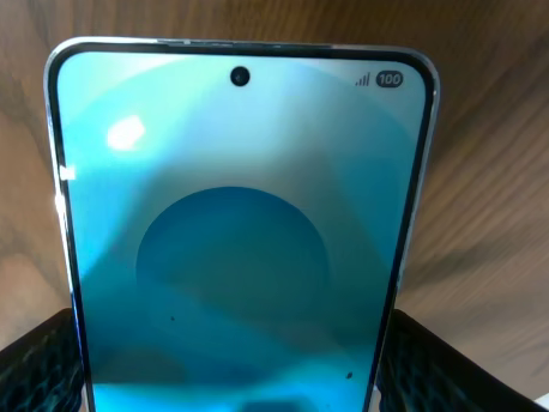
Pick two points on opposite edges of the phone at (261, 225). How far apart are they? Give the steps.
True size ≈ 7.1 cm
Endpoints: (61, 225), (410, 225)
Size in pixels = 410 - 61 = 349 px
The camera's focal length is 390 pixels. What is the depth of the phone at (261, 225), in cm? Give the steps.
Depth = focal length * true size / size in pixels = 390 * 7.1 / 349 = 7.9 cm
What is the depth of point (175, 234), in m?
0.08
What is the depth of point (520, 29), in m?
0.16
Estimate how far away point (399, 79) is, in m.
0.07
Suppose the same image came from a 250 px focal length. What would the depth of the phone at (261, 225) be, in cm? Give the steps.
Depth = focal length * true size / size in pixels = 250 * 7.1 / 349 = 5.1 cm
